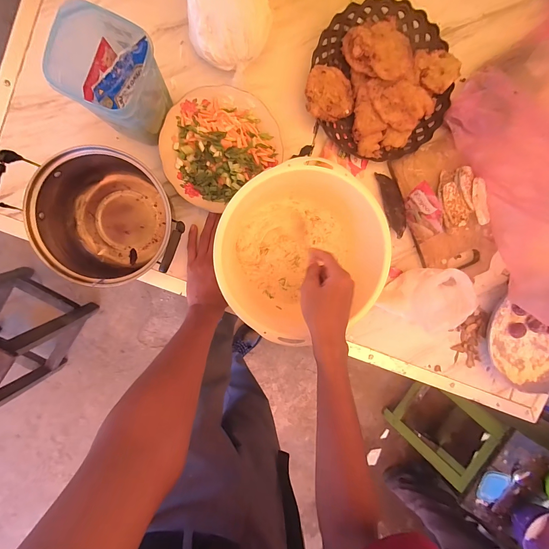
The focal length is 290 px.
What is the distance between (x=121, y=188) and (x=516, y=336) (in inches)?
29.48

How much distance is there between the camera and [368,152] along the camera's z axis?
46.6 centimetres

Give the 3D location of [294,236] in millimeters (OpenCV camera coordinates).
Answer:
(34, -64, 488)

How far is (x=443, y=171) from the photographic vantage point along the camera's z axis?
492 millimetres

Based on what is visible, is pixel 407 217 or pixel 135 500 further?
pixel 407 217

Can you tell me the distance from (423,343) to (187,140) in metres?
0.543

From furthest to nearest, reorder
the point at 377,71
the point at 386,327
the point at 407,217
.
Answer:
the point at 386,327 → the point at 407,217 → the point at 377,71

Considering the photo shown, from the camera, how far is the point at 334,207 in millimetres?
486

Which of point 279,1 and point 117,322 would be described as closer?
point 279,1

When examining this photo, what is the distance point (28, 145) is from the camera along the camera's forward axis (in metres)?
0.443

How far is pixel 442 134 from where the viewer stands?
48.7 centimetres

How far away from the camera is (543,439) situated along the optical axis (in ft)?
4.033

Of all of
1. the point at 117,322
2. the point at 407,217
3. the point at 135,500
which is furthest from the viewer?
the point at 117,322

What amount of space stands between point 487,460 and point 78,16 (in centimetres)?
144.9

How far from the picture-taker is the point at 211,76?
18.07 inches

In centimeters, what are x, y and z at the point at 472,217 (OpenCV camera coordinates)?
(34.4, -10.0, 50.8)

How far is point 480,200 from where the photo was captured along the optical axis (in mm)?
480

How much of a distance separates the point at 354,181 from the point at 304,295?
0.172 metres

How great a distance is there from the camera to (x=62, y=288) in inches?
48.88

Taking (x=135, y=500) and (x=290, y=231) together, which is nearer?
(x=135, y=500)

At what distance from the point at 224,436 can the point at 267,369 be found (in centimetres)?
79.7

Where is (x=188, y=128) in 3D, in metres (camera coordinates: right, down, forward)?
(-0.129, -0.220, 0.428)

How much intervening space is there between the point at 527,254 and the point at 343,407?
38.9 cm
